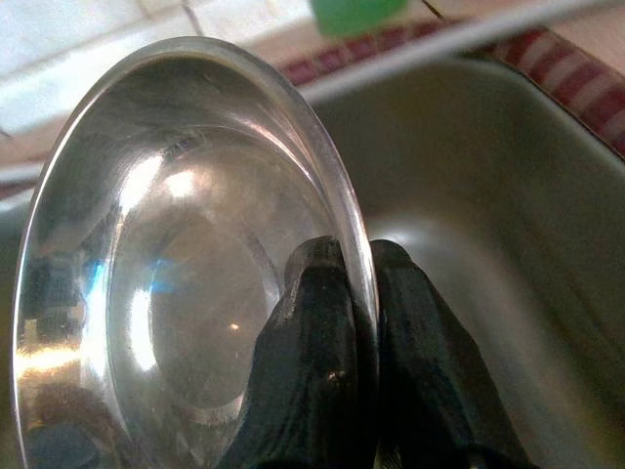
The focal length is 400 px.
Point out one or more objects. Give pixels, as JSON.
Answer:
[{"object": "bowl", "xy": [176, 274]}]

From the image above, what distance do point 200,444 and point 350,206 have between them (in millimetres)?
108

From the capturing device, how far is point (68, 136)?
0.501 ft

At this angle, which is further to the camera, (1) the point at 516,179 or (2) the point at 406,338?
(1) the point at 516,179

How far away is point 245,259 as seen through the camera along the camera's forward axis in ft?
0.43

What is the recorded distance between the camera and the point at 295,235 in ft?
0.38

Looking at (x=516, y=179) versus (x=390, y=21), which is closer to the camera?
(x=516, y=179)

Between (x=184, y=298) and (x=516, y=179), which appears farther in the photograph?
(x=516, y=179)

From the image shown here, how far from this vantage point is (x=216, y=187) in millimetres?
138

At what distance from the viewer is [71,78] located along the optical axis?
0.967 feet

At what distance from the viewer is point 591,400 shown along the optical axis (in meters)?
0.18

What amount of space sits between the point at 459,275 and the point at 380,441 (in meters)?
0.21

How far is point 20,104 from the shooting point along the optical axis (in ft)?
0.99

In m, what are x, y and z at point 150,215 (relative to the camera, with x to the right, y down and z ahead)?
(-0.065, -0.005, 0.159)

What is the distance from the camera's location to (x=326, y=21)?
0.23 meters

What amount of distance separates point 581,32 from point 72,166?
22.4 centimetres

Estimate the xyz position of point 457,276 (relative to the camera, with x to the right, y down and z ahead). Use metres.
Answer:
(0.097, 0.031, 0.258)

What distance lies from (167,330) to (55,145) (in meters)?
0.09
